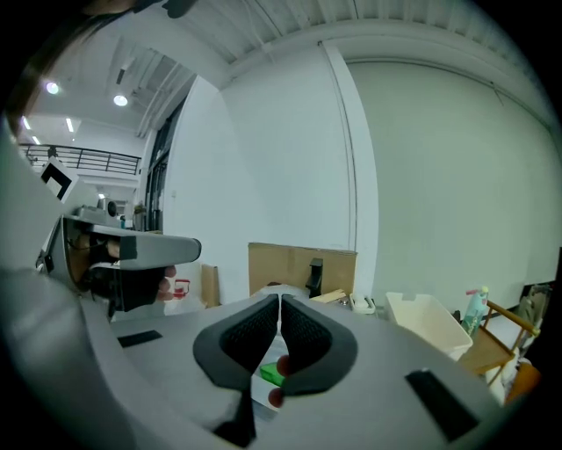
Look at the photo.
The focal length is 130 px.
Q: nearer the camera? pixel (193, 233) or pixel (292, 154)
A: Pixel (292, 154)
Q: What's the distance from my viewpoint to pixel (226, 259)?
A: Roughly 93.1 centimeters
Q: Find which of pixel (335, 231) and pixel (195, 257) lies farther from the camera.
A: Pixel (335, 231)
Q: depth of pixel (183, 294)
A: Roughly 66.7 centimeters
